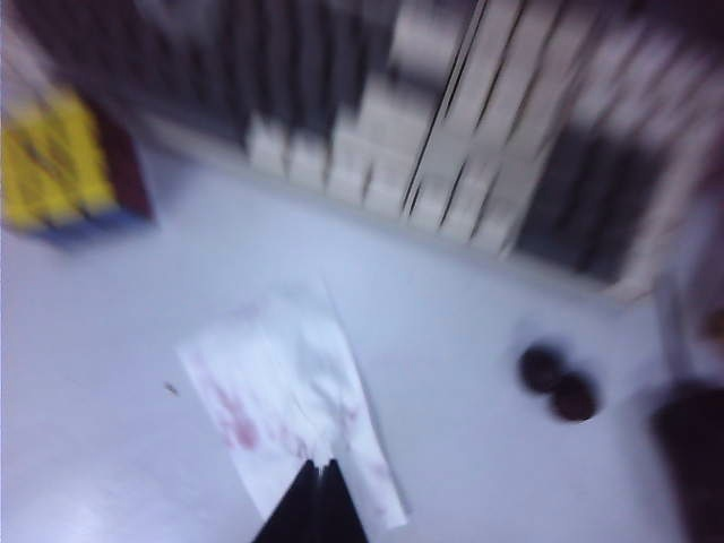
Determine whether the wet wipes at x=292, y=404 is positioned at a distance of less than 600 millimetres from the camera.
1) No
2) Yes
2) Yes
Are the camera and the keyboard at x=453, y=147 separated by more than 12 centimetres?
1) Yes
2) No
1) Yes
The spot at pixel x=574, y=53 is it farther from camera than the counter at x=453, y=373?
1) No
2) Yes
1) No
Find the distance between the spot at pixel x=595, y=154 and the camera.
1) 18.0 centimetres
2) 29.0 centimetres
2) 29.0 centimetres
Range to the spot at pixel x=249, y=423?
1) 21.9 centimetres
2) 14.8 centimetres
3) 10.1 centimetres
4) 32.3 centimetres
4) 32.3 centimetres
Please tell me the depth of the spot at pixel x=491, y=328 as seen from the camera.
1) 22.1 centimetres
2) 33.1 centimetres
2) 33.1 centimetres
